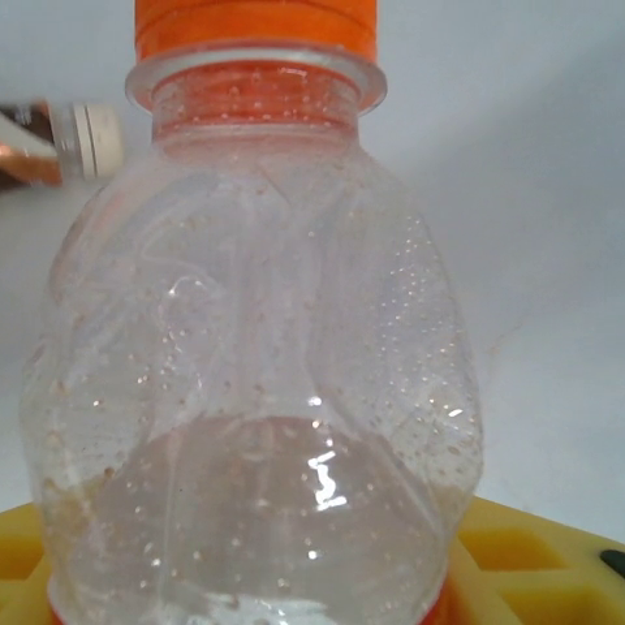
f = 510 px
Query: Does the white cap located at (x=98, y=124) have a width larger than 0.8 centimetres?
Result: yes
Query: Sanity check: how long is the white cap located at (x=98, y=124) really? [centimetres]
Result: 3.1 centimetres
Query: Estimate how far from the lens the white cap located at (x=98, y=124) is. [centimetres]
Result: 22.5 centimetres
